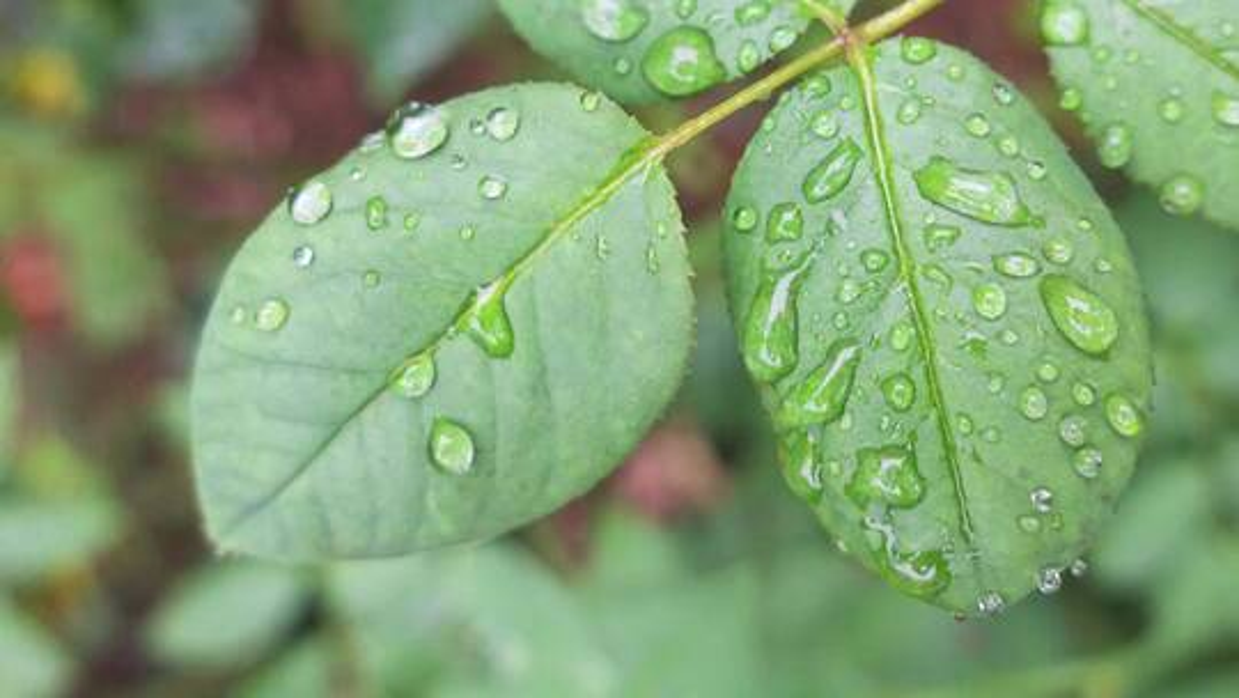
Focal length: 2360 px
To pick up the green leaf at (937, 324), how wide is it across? 1.1 inches
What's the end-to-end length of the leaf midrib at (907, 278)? 1.5 inches
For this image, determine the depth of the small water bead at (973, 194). 6.8 inches
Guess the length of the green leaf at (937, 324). 1.6 inches
